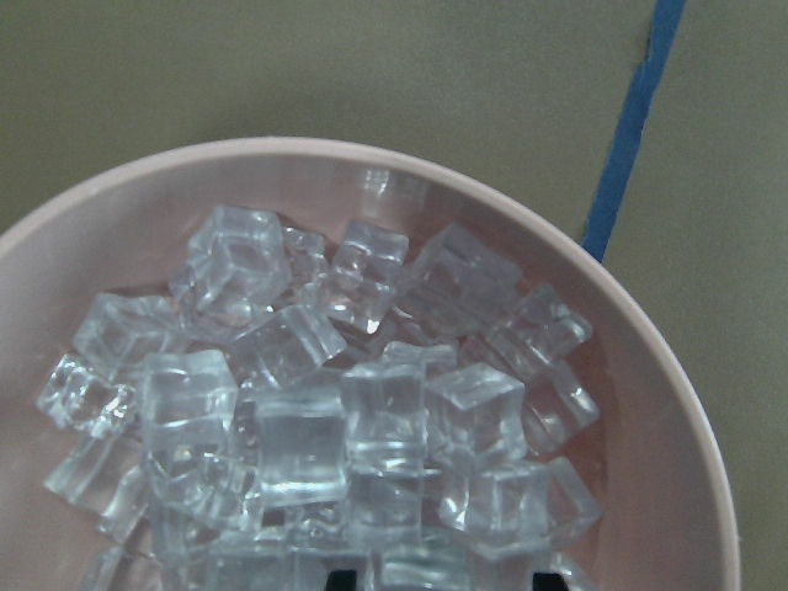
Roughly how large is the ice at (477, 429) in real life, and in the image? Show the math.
Real size ≈ 2.9 cm
Endpoints: (474, 365), (479, 469)
Size in the image = √((479 - 474)² + (469 - 365)²) = 104 px
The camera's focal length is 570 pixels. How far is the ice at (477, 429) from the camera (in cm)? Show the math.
Depth = focal length · real size / size in the image = 570 · 2.9 / 104 = 15.9 cm
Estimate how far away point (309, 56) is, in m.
0.217
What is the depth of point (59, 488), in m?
0.178
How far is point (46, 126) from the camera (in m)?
0.224
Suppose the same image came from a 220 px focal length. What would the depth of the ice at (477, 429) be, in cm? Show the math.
Depth = focal length · real size / size in the image = 220 · 2.9 / 104 = 6.1 cm
